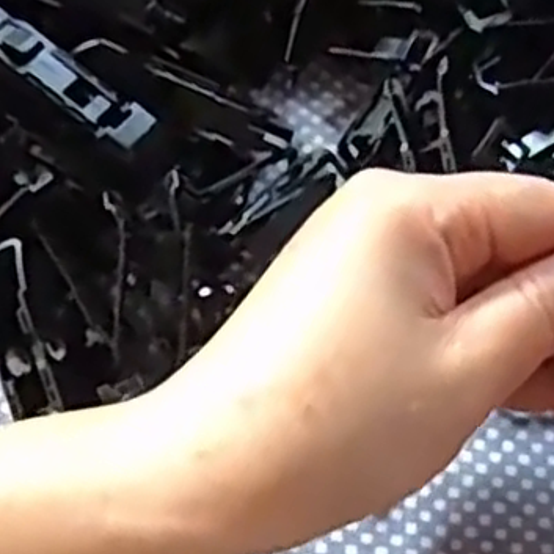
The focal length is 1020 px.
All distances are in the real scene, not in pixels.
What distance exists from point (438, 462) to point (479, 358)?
2.3 cm

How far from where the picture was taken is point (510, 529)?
0.849 feet

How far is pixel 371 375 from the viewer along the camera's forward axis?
0.189m

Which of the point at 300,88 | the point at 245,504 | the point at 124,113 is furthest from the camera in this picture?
the point at 300,88

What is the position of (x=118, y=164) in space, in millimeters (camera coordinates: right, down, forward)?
(-43, -31, 290)

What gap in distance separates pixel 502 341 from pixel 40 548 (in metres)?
0.097

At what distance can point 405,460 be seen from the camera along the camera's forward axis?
0.641 ft

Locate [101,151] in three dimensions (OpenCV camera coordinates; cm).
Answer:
(-4.7, -3.4, 28.9)

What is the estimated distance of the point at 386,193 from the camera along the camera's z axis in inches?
8.19

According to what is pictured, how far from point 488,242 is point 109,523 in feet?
0.305

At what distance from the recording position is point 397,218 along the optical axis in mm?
202

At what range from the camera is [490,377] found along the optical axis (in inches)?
7.77

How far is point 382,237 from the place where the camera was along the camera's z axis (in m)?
0.201

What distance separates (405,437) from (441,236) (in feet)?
0.135

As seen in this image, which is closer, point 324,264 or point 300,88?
point 324,264

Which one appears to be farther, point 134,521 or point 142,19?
point 142,19

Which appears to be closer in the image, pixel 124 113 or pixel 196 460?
pixel 196 460

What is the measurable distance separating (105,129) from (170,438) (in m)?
0.114

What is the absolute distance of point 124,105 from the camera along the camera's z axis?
0.957 feet

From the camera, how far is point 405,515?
264mm

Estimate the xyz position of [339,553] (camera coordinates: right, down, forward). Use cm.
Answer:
(1.6, 7.2, 26.2)

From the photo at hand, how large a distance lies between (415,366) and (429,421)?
0.038 ft

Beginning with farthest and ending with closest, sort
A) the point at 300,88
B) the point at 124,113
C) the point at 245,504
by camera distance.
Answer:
the point at 300,88, the point at 124,113, the point at 245,504
